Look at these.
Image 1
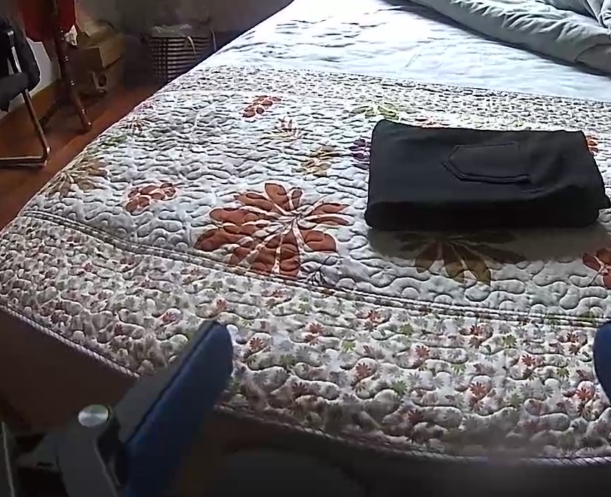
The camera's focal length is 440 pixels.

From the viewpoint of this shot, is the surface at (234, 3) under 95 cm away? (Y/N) N
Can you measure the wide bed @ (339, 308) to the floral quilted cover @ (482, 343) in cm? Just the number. 14.6
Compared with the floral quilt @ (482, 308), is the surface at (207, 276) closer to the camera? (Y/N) N
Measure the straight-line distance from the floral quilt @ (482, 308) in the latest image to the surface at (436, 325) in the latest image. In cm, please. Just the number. 5.6
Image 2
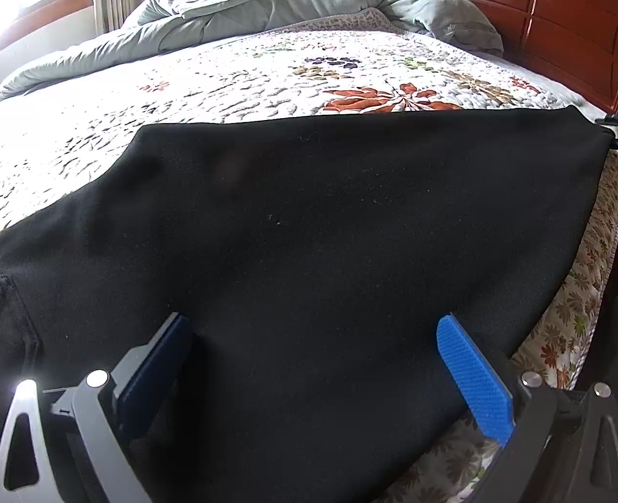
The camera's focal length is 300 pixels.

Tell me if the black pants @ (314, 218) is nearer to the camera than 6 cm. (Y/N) N
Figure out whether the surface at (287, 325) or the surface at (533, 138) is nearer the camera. surface at (287, 325)
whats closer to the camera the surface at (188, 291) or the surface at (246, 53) surface at (188, 291)
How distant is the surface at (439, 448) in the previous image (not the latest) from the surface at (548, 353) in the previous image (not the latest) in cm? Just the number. 14.5
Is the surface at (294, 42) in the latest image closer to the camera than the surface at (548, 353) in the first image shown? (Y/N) N
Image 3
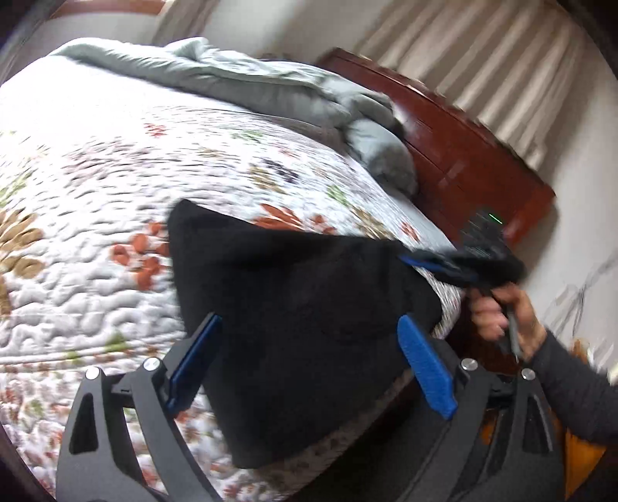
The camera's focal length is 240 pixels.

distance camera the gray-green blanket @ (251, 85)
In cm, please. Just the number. 69.6
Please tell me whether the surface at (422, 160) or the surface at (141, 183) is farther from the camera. surface at (422, 160)
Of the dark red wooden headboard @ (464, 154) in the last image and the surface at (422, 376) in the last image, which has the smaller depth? surface at (422, 376) in the last image
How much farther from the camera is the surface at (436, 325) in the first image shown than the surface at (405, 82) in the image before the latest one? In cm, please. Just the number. 10.5
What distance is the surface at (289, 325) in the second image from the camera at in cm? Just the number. 11.0
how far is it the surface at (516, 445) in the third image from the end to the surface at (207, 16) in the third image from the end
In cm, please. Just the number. 268.3
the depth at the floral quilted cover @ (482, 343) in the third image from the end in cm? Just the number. 39.1
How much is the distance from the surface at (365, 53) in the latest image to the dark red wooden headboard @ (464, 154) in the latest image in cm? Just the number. 95.4
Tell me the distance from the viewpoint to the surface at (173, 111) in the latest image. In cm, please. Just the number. 45.3
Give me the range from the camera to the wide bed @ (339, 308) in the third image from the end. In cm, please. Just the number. 44.4
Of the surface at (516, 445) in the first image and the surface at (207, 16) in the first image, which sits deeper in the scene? surface at (207, 16) in the first image
